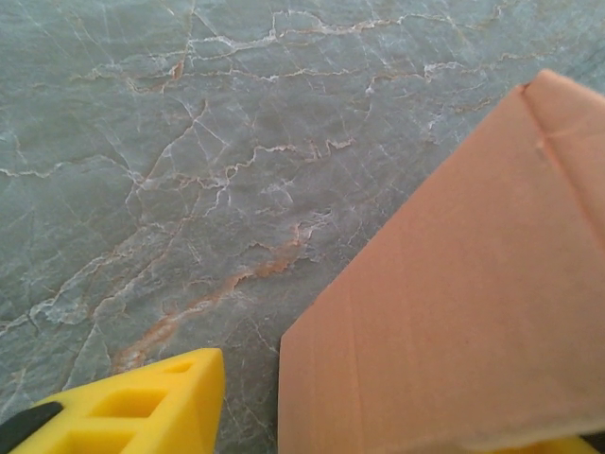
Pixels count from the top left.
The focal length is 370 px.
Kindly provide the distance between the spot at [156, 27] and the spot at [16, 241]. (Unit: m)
Straight line: 0.103 meters.
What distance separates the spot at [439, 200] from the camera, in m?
Estimated at 0.065 meters.
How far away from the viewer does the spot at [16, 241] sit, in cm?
It's 10.8 centimeters away.
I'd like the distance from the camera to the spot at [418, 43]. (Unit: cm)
That's 22.5 centimeters.
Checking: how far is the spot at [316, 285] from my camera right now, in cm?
13.8 centimeters or so.
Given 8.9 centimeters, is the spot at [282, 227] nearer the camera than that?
No
